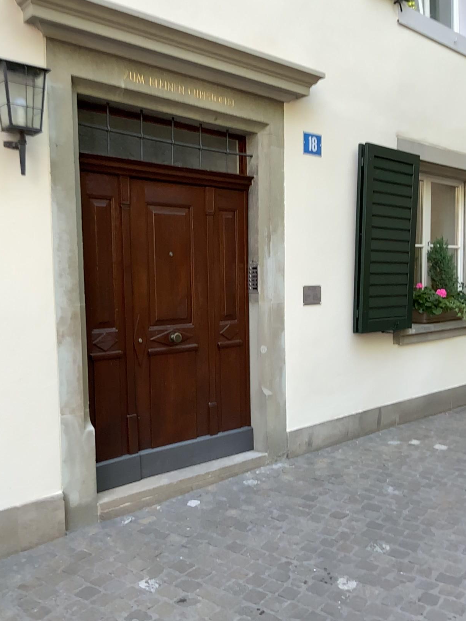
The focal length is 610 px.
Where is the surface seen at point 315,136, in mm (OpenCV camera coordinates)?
(620, -1311, 4613)

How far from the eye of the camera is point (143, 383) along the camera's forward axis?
3.87 m

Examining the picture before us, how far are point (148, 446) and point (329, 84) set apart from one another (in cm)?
303

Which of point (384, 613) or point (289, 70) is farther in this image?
point (289, 70)

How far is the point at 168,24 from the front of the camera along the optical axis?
3.48m

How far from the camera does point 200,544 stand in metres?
3.15

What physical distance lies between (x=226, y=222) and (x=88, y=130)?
1.19m

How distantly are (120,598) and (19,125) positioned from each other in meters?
2.27

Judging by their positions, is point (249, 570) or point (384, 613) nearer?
point (384, 613)

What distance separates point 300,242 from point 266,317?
0.61 meters

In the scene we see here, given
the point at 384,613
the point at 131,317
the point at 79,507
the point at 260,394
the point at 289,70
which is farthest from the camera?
the point at 260,394

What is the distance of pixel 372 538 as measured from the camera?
3.19m

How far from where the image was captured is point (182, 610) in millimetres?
2572

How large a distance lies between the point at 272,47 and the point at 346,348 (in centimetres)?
235

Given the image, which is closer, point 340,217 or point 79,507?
point 79,507

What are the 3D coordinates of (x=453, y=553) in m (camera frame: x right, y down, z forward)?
(1.10, 1.22, 3.04)

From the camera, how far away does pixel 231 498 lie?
3728 millimetres

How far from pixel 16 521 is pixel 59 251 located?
1.40 meters

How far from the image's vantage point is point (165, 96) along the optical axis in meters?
3.68

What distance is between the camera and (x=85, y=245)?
352 cm

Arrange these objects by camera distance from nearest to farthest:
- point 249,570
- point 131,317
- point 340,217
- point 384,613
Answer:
point 384,613
point 249,570
point 131,317
point 340,217

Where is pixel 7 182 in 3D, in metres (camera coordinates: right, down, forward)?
(-1.11, -0.63, 3.05)

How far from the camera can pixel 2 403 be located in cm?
307
